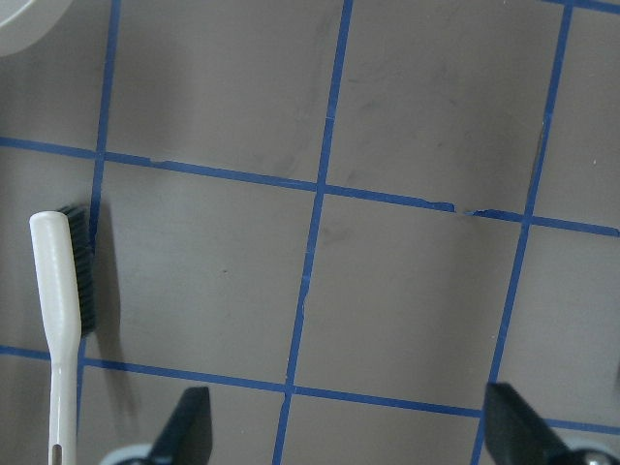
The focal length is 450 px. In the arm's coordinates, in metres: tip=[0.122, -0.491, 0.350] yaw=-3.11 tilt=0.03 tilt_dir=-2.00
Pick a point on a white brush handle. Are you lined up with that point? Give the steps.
White brush handle: pixel (50, 232)
Going straight down, the gripper lands at: (319, 263)
Error right in the picture ≈ -0.268 m
Error up in the picture ≈ 0.044 m
Picture right, in the arm's axes = (cos(yaw), sin(yaw)) = (cos(-3.11), sin(-3.11)) = (-1.000, -0.032)
Picture up, in the arm's axes = (-sin(yaw), cos(yaw)) = (0.032, -1.000)
Move = error right · picture right + error up · picture up = -0.268 · (-1.000, -0.032) + 0.044 · (0.032, -1.000) = (0.269, -0.035) m
New position = tip + move = (0.122, -0.491) + (0.269, -0.035) = (0.391, -0.526) m
Distance to move = √(0.269² + (-0.035)²) = 0.271 m
Lined up (within 0.02 m)? 0.271 ≥ 0.02, so no
